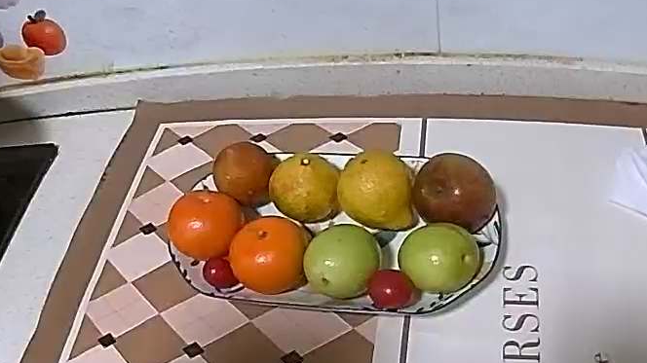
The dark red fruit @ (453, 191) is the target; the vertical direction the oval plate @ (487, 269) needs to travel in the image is up.
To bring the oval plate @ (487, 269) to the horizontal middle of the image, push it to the left.
